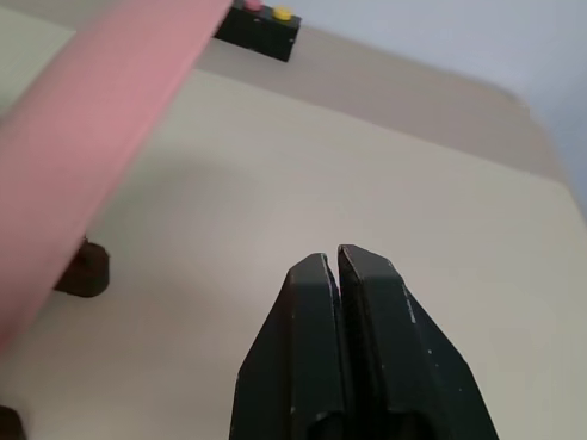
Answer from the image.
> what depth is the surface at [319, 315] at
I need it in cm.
7.0 cm.
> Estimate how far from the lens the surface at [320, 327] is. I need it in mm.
68 mm.
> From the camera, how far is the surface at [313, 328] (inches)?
2.7 in.
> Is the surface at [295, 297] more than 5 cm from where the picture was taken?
Yes.
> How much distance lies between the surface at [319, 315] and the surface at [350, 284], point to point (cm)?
1.2 cm.
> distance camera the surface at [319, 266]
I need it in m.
0.085 m.
